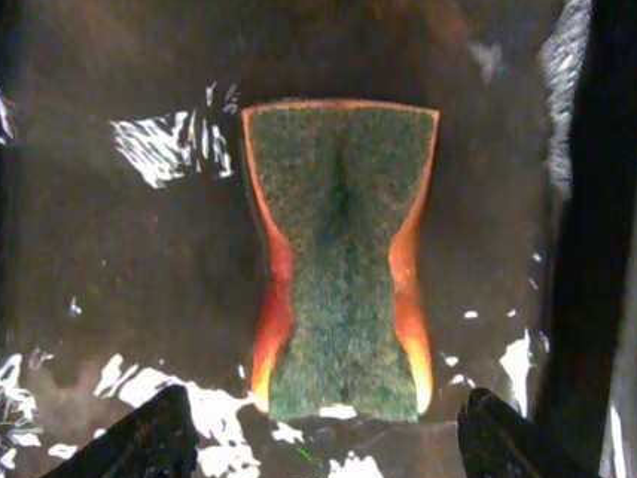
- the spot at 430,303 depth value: 16 centimeters.
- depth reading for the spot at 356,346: 14 centimeters.
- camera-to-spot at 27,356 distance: 16 centimeters.
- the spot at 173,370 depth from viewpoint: 16 centimeters.
